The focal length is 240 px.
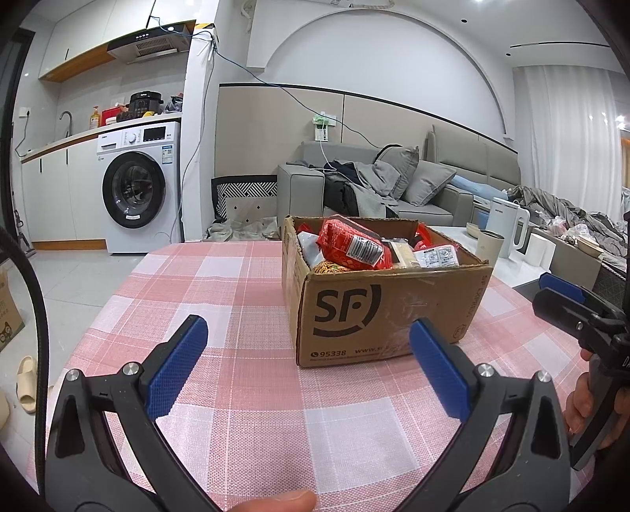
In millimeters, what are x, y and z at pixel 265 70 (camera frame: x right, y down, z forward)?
(-459, -1848, 2047)

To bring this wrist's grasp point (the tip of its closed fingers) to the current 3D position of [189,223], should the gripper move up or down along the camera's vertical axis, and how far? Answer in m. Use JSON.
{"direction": "up", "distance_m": 0.220}

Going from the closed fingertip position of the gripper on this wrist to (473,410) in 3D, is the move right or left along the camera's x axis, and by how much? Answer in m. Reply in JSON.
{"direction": "right", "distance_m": 0.050}

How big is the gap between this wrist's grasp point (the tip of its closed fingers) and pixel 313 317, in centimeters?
10.9

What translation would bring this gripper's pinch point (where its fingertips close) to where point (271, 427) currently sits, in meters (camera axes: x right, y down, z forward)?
(-0.038, 0.151, 0.063)

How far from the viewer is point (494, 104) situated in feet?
8.525

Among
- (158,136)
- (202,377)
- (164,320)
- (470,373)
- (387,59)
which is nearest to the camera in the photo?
(470,373)

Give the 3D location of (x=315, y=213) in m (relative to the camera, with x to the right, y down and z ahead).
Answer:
(0.044, -0.230, 1.732)

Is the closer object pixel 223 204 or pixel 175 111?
pixel 175 111

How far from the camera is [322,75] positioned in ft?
7.106

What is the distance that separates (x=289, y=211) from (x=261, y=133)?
1154 mm

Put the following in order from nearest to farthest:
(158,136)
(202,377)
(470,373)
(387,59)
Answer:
(470,373)
(202,377)
(158,136)
(387,59)

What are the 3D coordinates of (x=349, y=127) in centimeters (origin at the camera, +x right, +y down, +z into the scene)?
(44.1, -129.6, 243.5)

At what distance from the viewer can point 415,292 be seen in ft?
0.798

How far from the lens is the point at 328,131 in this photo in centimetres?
241.8

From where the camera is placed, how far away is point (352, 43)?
2.052 metres

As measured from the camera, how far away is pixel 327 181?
178.6 cm

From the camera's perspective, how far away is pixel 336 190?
1.731 metres

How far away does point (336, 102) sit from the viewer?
2312 millimetres

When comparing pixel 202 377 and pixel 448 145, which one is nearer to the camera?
pixel 202 377

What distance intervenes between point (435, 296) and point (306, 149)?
2346 mm

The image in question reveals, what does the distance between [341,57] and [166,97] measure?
1.905 metres

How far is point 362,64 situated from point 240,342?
2.982m

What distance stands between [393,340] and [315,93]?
2.629 meters

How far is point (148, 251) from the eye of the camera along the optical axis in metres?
1.779

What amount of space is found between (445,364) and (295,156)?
2594 millimetres

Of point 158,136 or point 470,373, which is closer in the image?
point 470,373
